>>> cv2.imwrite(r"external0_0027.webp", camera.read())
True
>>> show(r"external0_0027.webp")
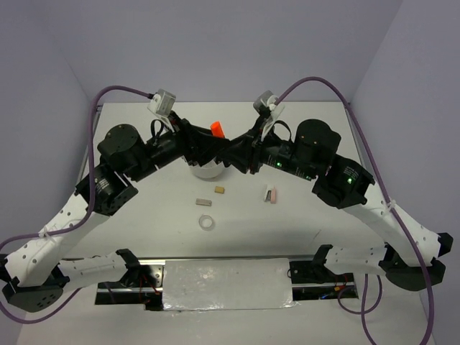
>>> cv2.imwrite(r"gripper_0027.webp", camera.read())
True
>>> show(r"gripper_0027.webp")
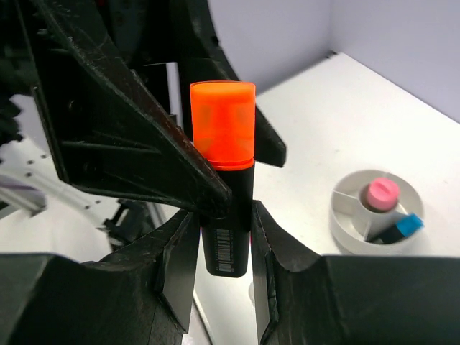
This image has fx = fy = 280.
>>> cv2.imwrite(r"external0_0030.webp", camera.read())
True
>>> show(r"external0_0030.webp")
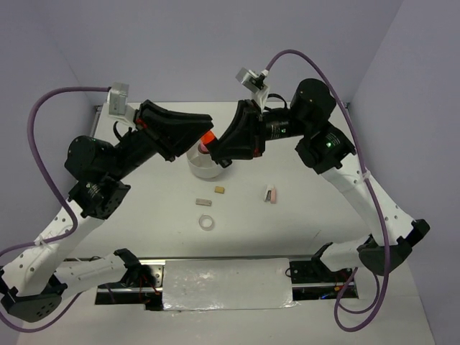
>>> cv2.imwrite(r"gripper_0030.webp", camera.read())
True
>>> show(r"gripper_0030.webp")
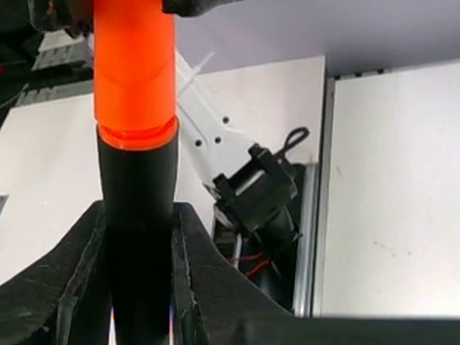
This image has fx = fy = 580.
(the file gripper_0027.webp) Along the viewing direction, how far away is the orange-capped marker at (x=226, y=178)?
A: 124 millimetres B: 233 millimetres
A
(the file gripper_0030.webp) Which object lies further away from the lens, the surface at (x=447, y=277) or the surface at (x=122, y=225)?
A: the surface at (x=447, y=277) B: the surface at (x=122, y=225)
A
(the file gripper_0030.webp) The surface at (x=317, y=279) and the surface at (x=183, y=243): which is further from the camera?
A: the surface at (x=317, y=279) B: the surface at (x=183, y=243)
A
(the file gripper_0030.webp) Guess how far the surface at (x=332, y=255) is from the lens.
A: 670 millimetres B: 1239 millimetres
A
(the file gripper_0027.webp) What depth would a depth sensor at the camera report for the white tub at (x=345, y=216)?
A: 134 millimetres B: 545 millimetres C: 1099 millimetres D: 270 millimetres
B
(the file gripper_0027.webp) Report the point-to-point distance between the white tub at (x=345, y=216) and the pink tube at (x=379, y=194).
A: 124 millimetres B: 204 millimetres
A
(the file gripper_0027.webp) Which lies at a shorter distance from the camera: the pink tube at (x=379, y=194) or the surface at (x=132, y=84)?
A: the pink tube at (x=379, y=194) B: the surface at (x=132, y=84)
B
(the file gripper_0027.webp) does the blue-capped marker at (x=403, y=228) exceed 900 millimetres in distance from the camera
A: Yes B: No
B
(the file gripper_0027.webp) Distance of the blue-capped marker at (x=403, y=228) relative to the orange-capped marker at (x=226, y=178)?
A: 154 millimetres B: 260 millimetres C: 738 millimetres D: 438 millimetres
D
